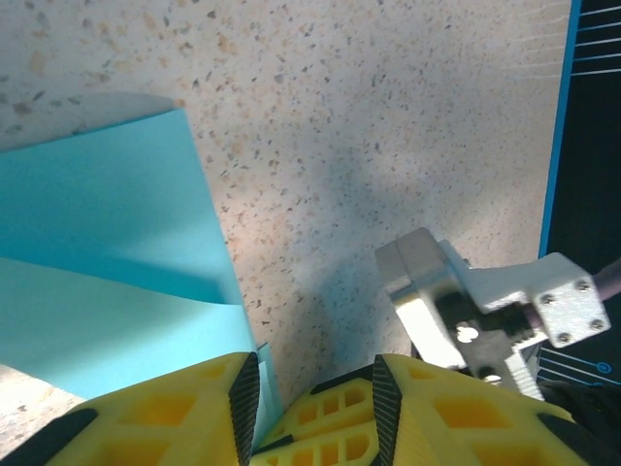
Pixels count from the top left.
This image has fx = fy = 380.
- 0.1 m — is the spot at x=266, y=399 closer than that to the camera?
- no
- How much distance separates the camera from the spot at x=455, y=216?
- 0.285 m
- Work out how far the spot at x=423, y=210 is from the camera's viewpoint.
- 0.245 m
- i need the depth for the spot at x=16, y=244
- 0.092 m
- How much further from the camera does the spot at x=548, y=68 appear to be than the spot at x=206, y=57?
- 0.288 m
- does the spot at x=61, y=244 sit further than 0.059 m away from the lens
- yes
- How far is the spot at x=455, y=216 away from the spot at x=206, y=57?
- 0.223 m
